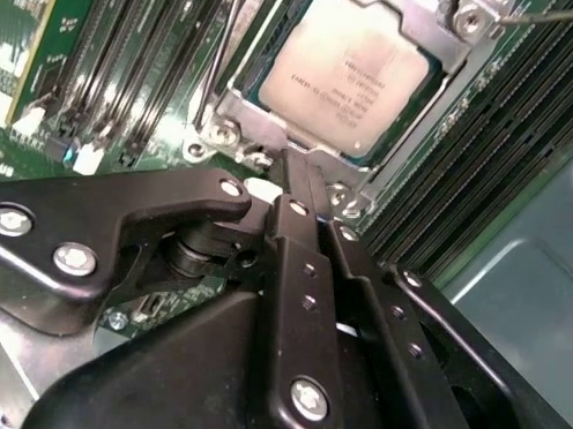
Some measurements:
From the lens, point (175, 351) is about 0.067 m away.
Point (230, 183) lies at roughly 0.116 m from the camera.
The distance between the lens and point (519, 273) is 0.172 m.
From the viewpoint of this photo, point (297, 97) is 0.145 m away.
